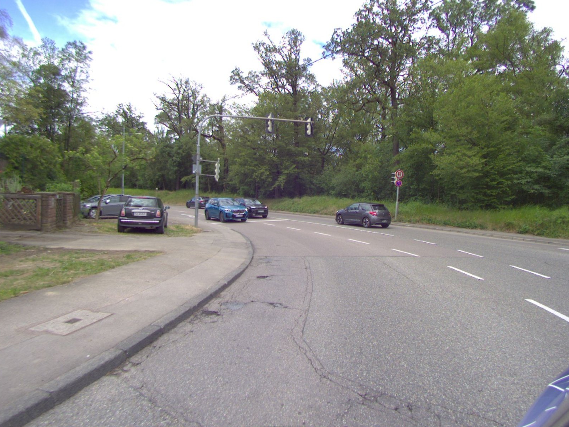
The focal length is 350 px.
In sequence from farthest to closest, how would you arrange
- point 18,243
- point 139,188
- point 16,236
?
point 139,188
point 16,236
point 18,243

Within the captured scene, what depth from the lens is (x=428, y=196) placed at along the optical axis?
30.3m

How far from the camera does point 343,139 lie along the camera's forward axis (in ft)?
189

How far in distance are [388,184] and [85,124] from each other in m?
28.8

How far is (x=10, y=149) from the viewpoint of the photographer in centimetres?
1562

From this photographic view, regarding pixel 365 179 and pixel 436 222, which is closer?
pixel 436 222

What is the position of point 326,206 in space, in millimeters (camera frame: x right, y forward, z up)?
(3704, 31474, 580)

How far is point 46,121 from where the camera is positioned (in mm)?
27668

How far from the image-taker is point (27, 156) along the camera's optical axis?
1587cm

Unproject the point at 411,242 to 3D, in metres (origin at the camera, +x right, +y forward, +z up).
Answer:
(4.87, 13.71, -1.08)

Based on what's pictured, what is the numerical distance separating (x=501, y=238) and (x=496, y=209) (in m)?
6.07

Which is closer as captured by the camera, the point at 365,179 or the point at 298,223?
the point at 298,223

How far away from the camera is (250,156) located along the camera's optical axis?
4128cm

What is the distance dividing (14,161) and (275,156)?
30.4 metres

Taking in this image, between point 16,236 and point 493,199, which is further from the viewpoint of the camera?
point 493,199

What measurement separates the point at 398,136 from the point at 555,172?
11.8 meters

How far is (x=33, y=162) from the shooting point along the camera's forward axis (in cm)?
1619

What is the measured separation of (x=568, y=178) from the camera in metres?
20.0

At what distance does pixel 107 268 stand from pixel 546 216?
19149mm

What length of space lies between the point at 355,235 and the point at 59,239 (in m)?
11.4

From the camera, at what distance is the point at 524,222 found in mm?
18043

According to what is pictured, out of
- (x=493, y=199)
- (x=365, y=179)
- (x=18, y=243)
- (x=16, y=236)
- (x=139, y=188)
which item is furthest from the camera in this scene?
(x=139, y=188)

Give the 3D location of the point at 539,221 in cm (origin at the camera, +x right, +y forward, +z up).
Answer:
(1236, 1742, -38)
